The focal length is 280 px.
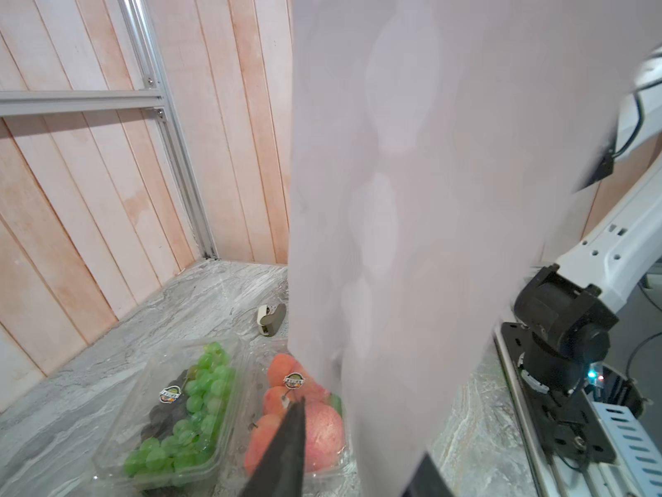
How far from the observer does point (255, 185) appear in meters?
0.713

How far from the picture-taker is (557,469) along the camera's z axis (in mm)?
282

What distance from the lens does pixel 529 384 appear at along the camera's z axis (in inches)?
13.97

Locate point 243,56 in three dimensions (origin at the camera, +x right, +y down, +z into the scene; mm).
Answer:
(-180, -375, 598)

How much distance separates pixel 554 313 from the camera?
0.304 m

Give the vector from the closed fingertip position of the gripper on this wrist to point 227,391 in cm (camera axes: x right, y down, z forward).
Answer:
(-12.9, 11.0, 24.5)

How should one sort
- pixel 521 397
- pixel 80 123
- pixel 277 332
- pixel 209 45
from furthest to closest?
1. pixel 209 45
2. pixel 80 123
3. pixel 277 332
4. pixel 521 397

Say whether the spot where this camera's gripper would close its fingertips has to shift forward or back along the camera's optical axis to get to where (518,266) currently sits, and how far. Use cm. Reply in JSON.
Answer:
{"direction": "back", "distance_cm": 4.8}

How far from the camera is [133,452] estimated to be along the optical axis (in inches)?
12.19

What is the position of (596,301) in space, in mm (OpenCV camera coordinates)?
(282, 53, 280)

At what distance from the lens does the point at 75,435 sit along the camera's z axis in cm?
37.6

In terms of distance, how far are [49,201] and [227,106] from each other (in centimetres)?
36.7

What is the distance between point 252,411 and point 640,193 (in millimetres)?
493

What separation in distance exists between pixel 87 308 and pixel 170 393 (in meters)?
0.360

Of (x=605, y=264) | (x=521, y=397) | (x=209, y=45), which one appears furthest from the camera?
(x=209, y=45)

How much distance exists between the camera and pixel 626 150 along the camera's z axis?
228mm

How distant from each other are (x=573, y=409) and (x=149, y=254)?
81.7 centimetres

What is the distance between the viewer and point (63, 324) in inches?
20.33

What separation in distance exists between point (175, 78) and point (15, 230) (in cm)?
41.2

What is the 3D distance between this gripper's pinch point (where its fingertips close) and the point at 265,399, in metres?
0.290

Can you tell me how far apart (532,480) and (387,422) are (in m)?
0.344

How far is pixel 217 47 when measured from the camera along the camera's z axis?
1.984ft

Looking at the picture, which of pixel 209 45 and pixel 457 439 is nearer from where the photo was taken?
pixel 457 439

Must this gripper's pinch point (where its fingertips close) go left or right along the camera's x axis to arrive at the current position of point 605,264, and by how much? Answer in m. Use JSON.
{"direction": "right", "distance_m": 0.298}

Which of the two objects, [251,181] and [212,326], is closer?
[212,326]

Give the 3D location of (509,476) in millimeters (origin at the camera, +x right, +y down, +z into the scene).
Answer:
(191, 228, 282)

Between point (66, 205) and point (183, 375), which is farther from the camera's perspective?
point (66, 205)
